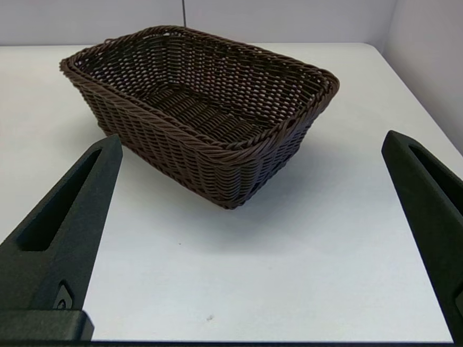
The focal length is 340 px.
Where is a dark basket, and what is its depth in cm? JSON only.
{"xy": [203, 109], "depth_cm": 50.1}
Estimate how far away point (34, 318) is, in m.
0.061
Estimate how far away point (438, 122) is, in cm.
51.3
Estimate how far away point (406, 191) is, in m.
0.107
